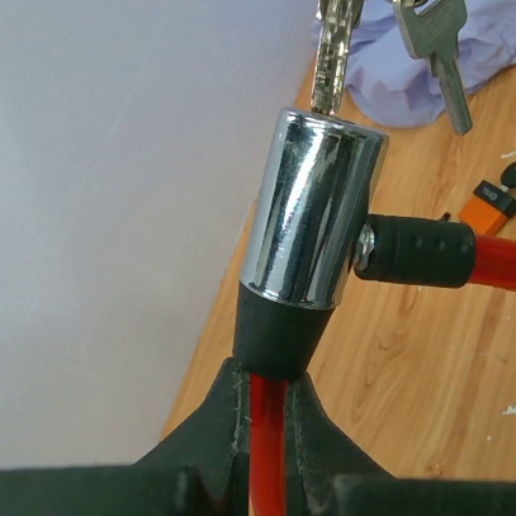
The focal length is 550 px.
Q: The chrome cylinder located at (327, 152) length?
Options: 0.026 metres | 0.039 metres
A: 0.039 metres
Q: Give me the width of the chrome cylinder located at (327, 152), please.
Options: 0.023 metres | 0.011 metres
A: 0.023 metres
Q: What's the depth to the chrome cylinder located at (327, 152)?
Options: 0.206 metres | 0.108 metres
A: 0.108 metres
